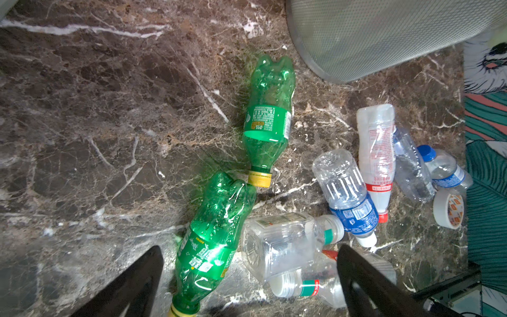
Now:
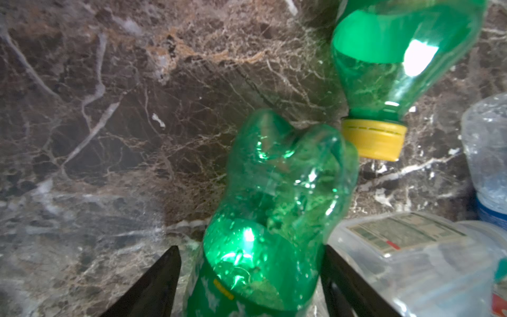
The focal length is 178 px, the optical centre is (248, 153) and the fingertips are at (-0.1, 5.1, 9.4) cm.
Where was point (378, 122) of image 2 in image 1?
[259, 172]
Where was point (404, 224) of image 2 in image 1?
[282, 216]
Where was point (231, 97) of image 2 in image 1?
[198, 160]
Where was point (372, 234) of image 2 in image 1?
[264, 221]
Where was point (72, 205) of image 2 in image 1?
[113, 221]
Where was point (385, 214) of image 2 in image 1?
[281, 214]
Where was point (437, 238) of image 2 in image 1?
[292, 220]
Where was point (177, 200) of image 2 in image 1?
[169, 215]
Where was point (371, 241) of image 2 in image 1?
[262, 223]
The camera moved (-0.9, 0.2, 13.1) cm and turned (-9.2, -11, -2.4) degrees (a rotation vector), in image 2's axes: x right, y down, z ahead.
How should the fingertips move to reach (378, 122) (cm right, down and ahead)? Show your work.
Match in image 1: (259, 172)
Lens distortion: small
Corrected for the turn = (259, 172) rotated by (9.2, 11, 2.4) degrees = (294, 145)
Disparity in x = 294 - 378 = -84 px
Pixels from centre = 294 - 248 = 46 px
Depth = (focal length · move right - pixels from centre · move ahead) / disparity = (178 · (-0.9) - 46 · 13.1) / (-84) = (-160.2 - 602.6) / (-84) = -762.8 / (-84) = 9.1 cm
Right of the camera ≈ 6.7 cm
Down from the camera ≈ -1.4 cm
From the fingertips = (right, down, depth) - fingertips = (6.7, -1.4, 9.1) - (-0.1, 5.1, 9.4) = (6.8, -6.5, -0.3) cm
Is that point where the fingertips would close? no
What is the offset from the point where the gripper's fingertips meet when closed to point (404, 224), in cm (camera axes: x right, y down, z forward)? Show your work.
Match in image 1: (282, 216)
Lens distortion: small
Corrected for the turn = (282, 216) rotated by (9.2, 11, 2.4) degrees = (315, 190)
Disparity in x = 315 - 404 = -89 px
Pixels from centre = 315 - 248 = 67 px
Depth = (focal length · move right - pixels from centre · move ahead) / disparity = (178 · (-0.9) - 67 · 13.1) / (-89) = (-160.2 - 877.7) / (-89) = -1037.9 / (-89) = 11.7 cm
Right of the camera ≈ 10.3 cm
Down from the camera ≈ 4.4 cm
From the fingertips = (right, down, depth) - fingertips = (10.3, 4.4, 11.7) - (-0.1, 5.1, 9.4) = (10.4, -0.7, 2.3) cm
Is that point where the fingertips would close? no
